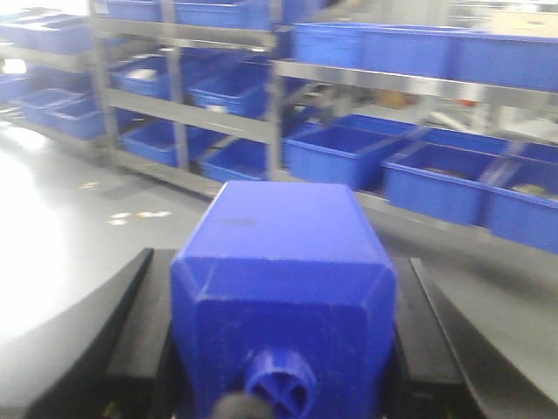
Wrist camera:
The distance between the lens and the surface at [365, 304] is 0.08 meters.
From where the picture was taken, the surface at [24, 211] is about 2.39 meters away.
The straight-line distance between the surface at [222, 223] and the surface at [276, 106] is 1.78 meters.
